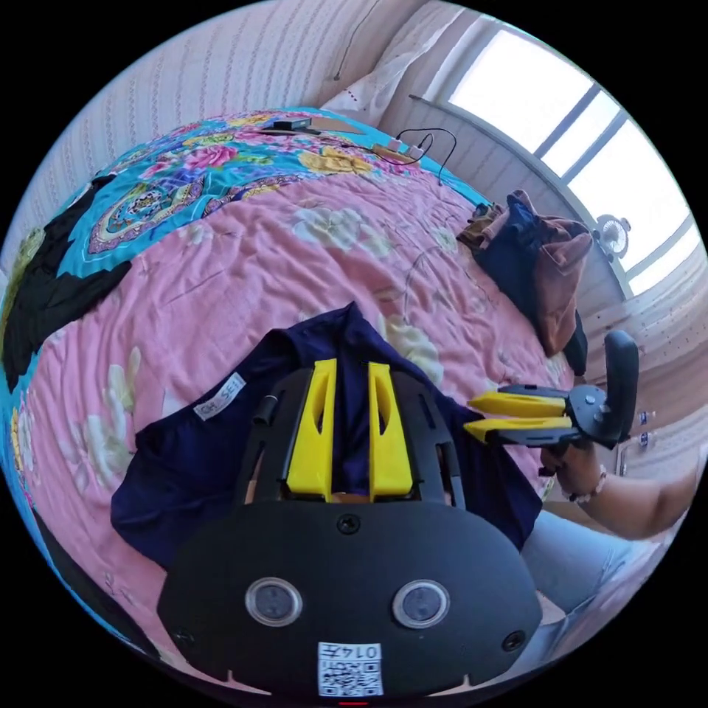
Okay, the surface at [376, 325] versus the surface at [462, 279]: which one's closer to the camera? -> the surface at [376, 325]
Depth reading at the surface at [294, 526]? -> 4.4 centimeters
what is distance of the surface at [355, 268] to the camera -> 28.8 centimeters
How far does the camera sit from the surface at [526, 338]? -> 39.9 centimeters
Kindly provide the distance between the surface at [425, 274] and the surface at [376, 325]. -> 14.9 centimeters
